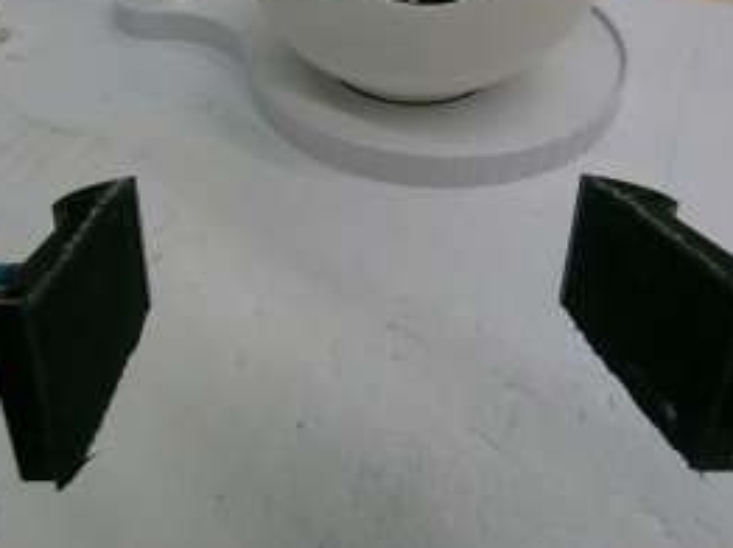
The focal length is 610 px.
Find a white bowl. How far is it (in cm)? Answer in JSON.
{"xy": [412, 51], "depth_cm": 19.7}
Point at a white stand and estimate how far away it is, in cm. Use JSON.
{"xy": [490, 138], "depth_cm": 22.7}
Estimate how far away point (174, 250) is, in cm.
21.1
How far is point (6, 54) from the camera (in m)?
0.305
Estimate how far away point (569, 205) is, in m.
0.221
